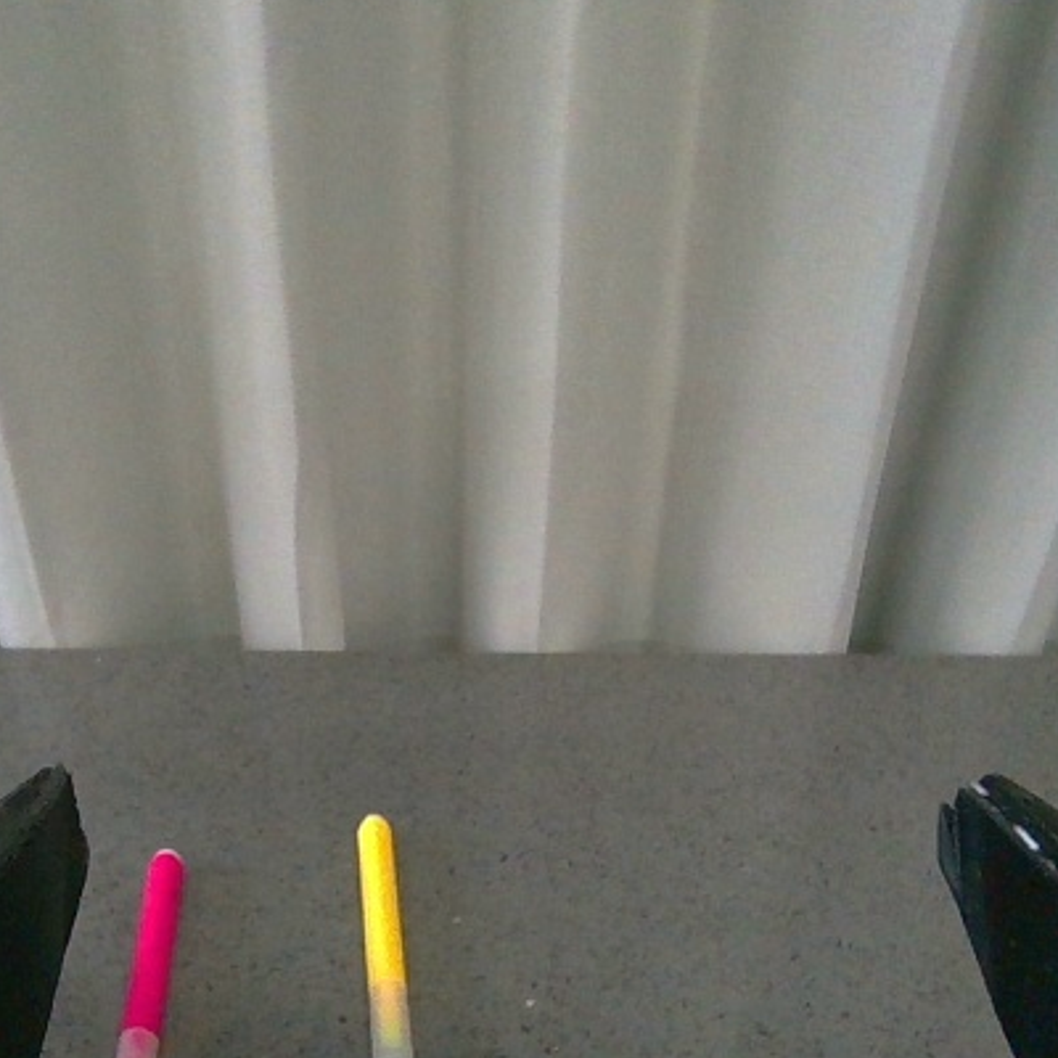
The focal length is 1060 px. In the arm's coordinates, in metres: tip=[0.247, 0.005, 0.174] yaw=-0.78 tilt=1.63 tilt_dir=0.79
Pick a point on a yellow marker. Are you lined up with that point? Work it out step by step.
Yellow marker: pixel (384, 937)
Going straight down, the gripper lands: below the image
Error right in the image ≈ -0.028 m
Error up in the image ≈ 0.241 m
Image right, in the arm's axes = (cos(yaw), sin(yaw)) = (cos(-0.78), sin(-0.78)) = (0.711, -0.703)
Image up, in the arm's axes = (-sin(yaw), cos(yaw)) = (0.703, 0.711)
Move = error right × image right + error up × image up = -0.028 × (0.711, -0.703) + 0.241 × (0.703, 0.711) = (0.150, 0.191) m
New position = tip + move = (0.247, 0.005) + (0.150, 0.191) = (0.397, 0.196) m
Length of the move = √(0.150² + 0.191²) = 0.243 m
Lined up (within 0.02 m)? 0.243 ≥ 0.02, so no
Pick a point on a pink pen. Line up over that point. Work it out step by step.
Pink pen: pixel (160, 911)
Going straight down, the gripper lands: below the image
Error right in the image ≈ -0.124 m
Error up in the image ≈ 0.256 m
Image right, in the arm's axes = (cos(yaw), sin(yaw)) = (cos(-0.78), sin(-0.78)) = (0.711, -0.703)
Image up, in the arm's axes = (-sin(yaw), cos(yaw)) = (0.703, 0.711)
Move = error right × image right + error up × image up = -0.124 × (0.711, -0.703) + 0.256 × (0.703, 0.711) = (0.092, 0.269) m
New position = tip + move = (0.247, 0.005) + (0.092, 0.269) = (0.339, 0.274) m
Length of the move = √(0.092² + 0.269²) = 0.284 m
Already lined up (within 0.02 m)? 0.284 ≥ 0.02, so no
